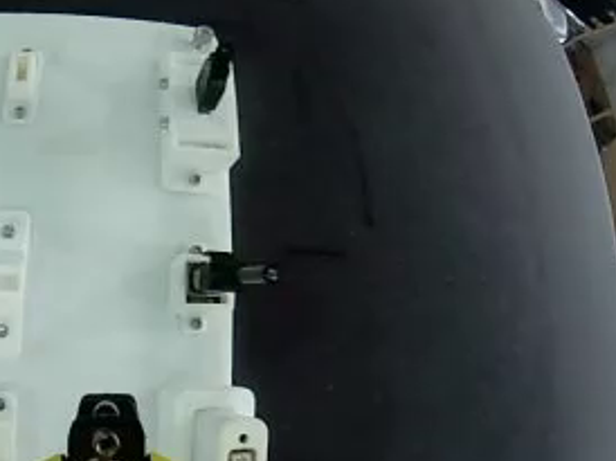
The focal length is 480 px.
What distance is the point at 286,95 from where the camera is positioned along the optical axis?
0.832 feet

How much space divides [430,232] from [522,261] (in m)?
0.10

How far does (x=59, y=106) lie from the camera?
0.601ft

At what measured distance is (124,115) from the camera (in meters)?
0.20

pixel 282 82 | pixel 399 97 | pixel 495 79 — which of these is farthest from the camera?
pixel 495 79

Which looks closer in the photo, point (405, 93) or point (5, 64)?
point (5, 64)

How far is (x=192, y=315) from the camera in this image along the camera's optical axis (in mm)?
187

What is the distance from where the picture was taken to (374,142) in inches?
10.88

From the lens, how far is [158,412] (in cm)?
17.3

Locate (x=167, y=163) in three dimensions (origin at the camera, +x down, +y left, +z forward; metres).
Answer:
(-0.029, 0.058, 0.193)

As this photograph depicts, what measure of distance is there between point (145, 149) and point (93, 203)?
0.112 feet

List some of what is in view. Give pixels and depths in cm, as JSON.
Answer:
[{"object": "white socket block", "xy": [225, 450], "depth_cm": 12.8}]

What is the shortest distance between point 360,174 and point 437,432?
0.15 meters

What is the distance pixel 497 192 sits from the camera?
329 mm

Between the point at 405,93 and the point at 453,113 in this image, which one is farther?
the point at 453,113

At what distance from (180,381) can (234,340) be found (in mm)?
33

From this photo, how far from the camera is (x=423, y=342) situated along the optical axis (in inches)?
10.29

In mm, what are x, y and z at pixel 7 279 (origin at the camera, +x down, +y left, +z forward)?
(17, 111, 152)
